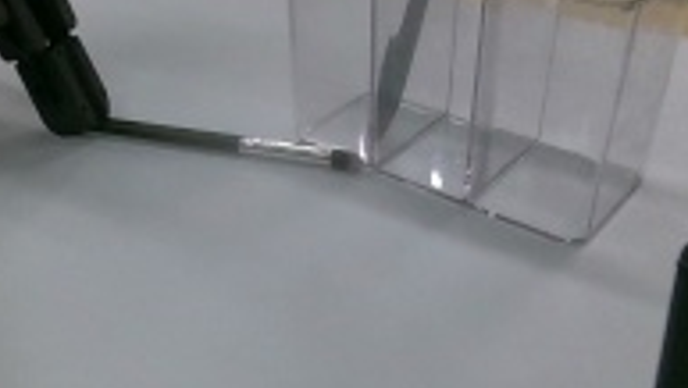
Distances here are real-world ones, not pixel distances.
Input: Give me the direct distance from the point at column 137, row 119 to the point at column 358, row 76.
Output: I'd say 0.120 meters.
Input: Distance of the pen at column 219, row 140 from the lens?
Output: The pen at column 219, row 140 sits about 0.328 meters away.
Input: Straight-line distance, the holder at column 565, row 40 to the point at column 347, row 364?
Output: Around 0.115 meters, point to point.
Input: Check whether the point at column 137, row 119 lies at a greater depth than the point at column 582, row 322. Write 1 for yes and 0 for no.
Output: 1
